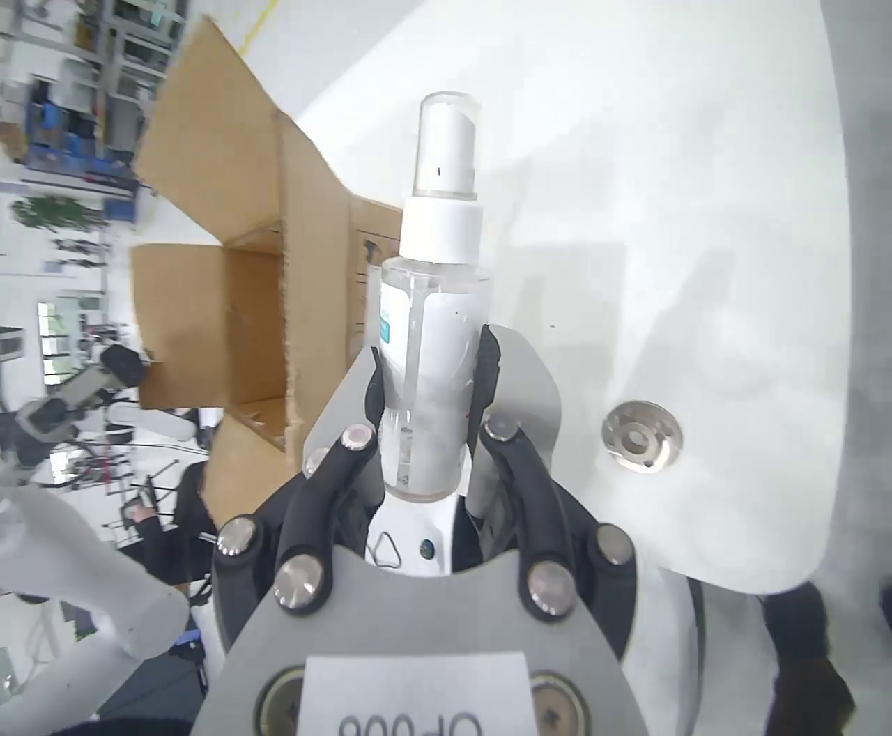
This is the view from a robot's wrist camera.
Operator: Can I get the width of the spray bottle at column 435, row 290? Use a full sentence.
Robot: A grasp on the spray bottle at column 435, row 290 requires a jaw opening of about 3.5 centimetres.
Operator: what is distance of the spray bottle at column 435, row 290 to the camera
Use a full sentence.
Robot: Measured from the camera, the spray bottle at column 435, row 290 is 10.2 centimetres away.
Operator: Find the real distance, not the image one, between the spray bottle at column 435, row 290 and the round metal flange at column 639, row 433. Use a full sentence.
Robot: As the crow flies, the spray bottle at column 435, row 290 to the round metal flange at column 639, row 433 is 22.6 centimetres.
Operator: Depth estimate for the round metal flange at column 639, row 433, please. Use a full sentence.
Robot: The round metal flange at column 639, row 433 sits 24.8 centimetres from the camera.
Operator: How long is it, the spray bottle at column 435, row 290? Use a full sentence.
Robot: Tip to tip, the spray bottle at column 435, row 290 measures about 13.6 centimetres.
